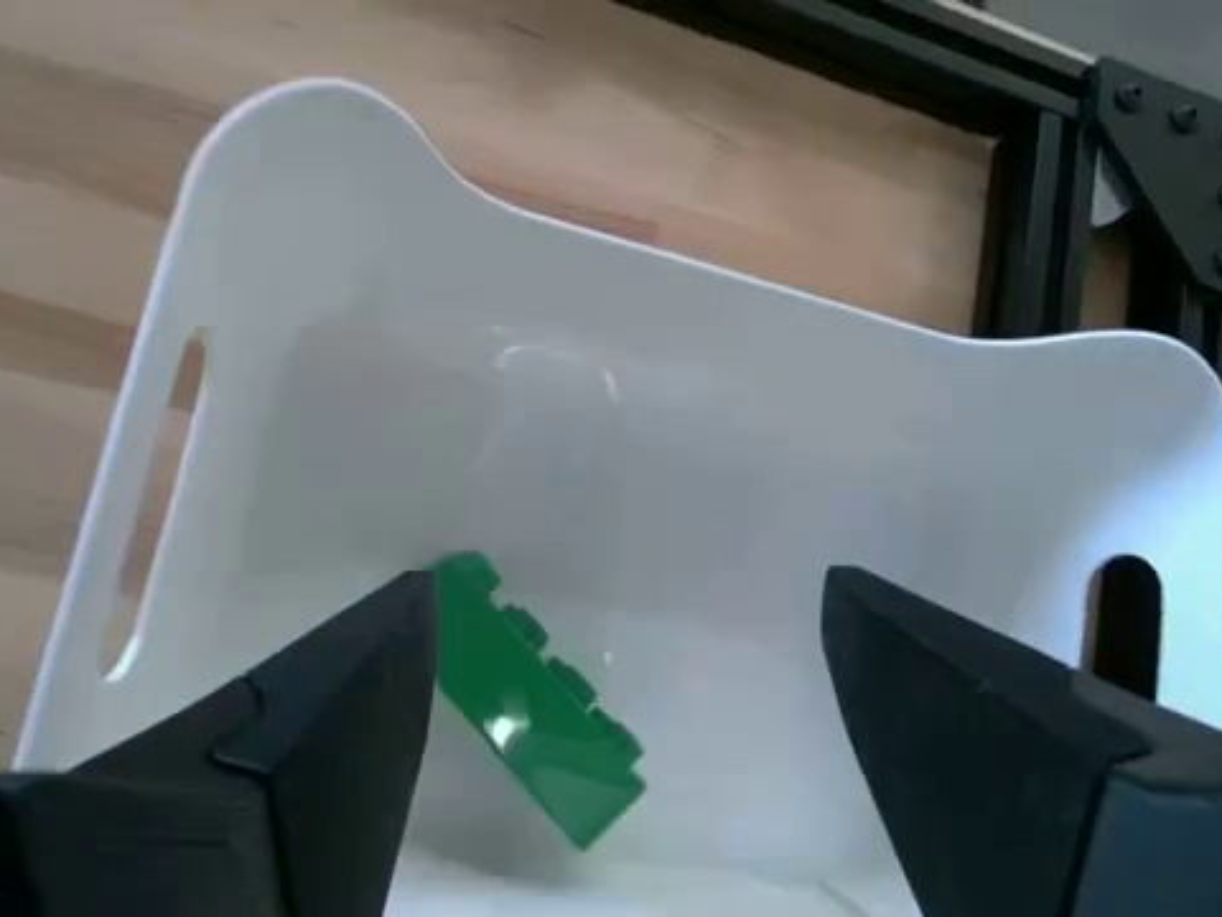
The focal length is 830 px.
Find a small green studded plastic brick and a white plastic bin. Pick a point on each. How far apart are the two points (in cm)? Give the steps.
Small green studded plastic brick: pixel (520, 691), depth: about 18.1 cm
White plastic bin: pixel (507, 385), depth: about 21.2 cm
Offset across the image: about 7.0 cm
Depth offset = 21.2 - 18.1 = 3.1 cm
Distance = sqrt(offset across the image^2 + depth offset^2) = sqrt(7.0^2 + 3.1^2) = 7.7 cm
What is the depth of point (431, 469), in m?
0.210
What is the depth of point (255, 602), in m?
0.196
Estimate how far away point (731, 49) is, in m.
0.240
